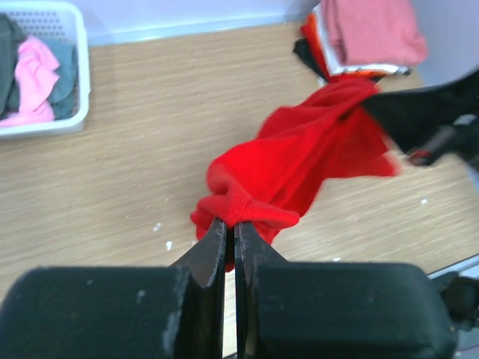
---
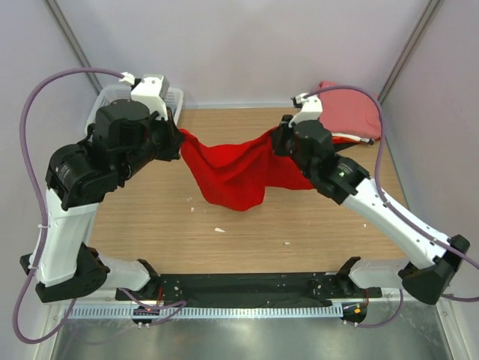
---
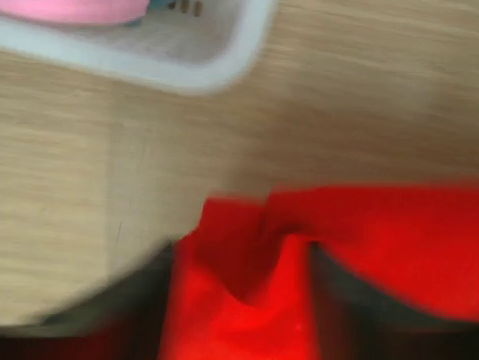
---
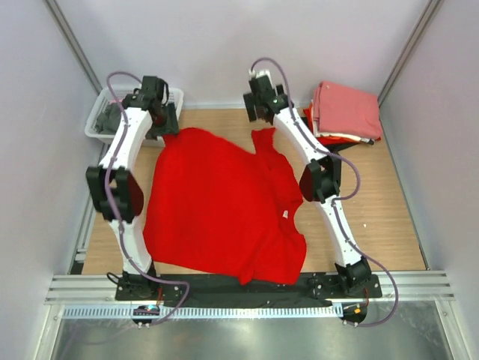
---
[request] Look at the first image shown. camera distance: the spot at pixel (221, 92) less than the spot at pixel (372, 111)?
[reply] no
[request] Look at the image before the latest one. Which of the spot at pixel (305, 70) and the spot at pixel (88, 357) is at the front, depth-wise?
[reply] the spot at pixel (88, 357)
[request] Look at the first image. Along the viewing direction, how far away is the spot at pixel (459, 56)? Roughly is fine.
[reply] I'd say 73cm.
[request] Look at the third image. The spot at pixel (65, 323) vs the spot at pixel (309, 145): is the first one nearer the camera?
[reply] yes
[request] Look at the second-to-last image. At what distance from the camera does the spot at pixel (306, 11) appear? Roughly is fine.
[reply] Depth: 29cm.
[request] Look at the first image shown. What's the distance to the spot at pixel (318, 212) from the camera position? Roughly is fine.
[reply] The depth is 64cm.
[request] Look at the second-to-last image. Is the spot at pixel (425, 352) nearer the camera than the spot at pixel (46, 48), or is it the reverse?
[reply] The spot at pixel (425, 352), I think.
